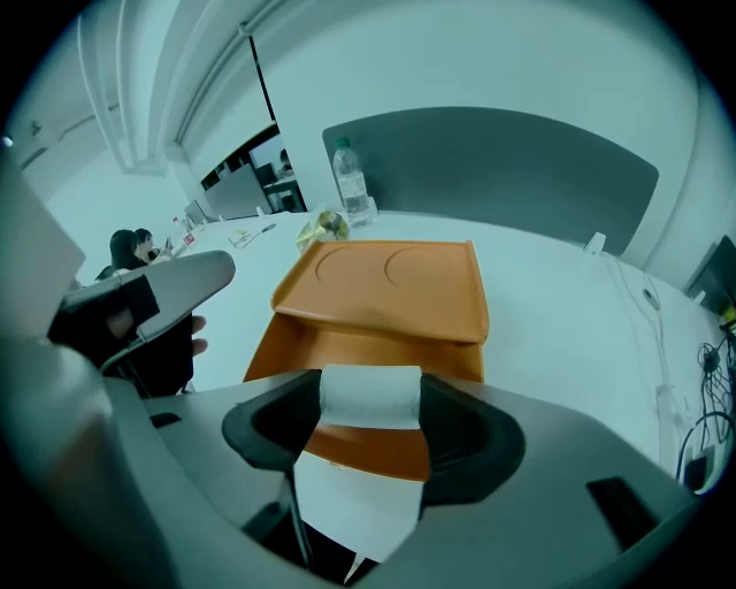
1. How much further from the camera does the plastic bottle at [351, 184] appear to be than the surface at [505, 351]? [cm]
19.1 cm
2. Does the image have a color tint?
Yes, a bluish-green tint
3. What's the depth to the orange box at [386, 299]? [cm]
19.5 cm
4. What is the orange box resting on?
The orange box is on a white table.
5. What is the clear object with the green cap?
A plastic bottle
